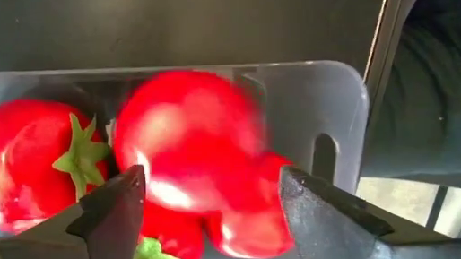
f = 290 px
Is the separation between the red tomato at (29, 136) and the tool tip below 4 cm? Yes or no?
No.
